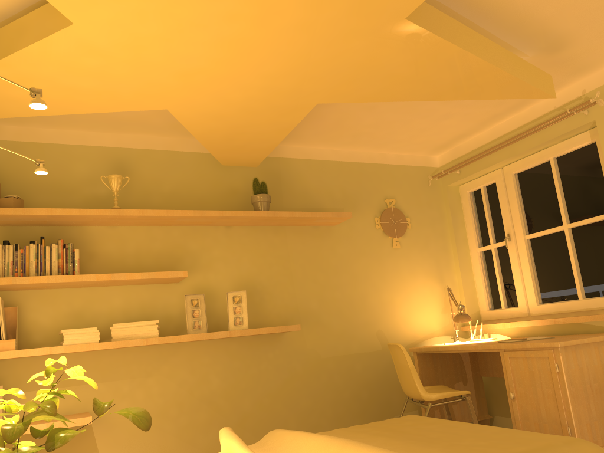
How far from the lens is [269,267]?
3.91m

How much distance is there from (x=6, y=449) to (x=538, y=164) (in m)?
4.07

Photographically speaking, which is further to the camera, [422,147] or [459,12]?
[422,147]

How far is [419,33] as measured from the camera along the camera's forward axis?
2331 mm

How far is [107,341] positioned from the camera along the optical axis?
10.9 ft

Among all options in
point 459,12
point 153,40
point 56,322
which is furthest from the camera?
point 56,322

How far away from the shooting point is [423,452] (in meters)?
1.97

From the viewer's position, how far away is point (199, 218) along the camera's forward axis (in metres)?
3.52

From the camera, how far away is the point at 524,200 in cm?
418

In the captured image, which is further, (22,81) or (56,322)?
(56,322)

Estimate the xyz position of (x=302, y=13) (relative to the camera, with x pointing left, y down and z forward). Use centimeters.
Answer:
(0, -85, 210)

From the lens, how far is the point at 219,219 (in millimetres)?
3592

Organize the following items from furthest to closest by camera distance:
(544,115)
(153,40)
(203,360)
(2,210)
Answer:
(544,115)
(203,360)
(2,210)
(153,40)

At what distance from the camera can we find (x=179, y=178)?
3769 millimetres

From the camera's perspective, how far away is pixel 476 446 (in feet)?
6.46

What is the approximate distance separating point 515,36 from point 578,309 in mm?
1994

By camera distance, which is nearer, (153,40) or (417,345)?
(153,40)

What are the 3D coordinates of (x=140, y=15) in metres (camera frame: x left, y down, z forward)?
(0.62, -0.81, 2.01)

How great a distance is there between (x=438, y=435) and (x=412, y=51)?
1.74 metres

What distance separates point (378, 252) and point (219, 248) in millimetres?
1360

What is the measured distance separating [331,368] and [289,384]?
355mm

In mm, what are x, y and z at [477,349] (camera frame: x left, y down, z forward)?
(-1164, 816, 3470)

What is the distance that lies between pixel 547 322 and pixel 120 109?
10.4ft
